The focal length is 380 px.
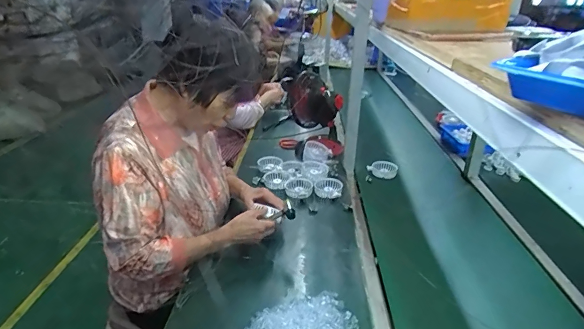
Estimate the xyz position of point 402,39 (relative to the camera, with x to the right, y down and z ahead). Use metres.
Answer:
(0.241, -0.273, 0.827)

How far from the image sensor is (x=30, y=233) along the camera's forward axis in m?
2.258

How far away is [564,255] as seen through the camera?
1.157 m

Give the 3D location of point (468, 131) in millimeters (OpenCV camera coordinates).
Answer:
(823, -152, 1766)

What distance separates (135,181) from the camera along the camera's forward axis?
827 millimetres

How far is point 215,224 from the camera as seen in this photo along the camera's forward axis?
40.34 inches

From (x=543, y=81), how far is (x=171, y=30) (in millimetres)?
759

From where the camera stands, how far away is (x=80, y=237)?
233.3cm

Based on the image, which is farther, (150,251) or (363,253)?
(363,253)

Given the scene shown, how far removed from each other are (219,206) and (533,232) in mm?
1009

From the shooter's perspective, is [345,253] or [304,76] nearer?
[345,253]

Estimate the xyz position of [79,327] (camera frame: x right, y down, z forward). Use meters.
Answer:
(-1.138, 0.869, 2.021)

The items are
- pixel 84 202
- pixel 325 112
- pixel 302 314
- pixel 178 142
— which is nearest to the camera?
pixel 302 314

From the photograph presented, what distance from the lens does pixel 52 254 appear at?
7.316 feet

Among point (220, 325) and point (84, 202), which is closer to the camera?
point (220, 325)

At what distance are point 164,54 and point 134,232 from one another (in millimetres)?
404

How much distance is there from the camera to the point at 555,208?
1.154m

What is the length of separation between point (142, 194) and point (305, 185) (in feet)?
2.046

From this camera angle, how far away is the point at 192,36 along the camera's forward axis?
0.832m

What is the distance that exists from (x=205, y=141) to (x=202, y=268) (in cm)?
34.1

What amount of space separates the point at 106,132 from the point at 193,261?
0.363 meters

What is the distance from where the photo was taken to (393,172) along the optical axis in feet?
4.780

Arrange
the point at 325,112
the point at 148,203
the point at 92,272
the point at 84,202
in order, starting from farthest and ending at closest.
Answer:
the point at 84,202 > the point at 92,272 > the point at 325,112 > the point at 148,203
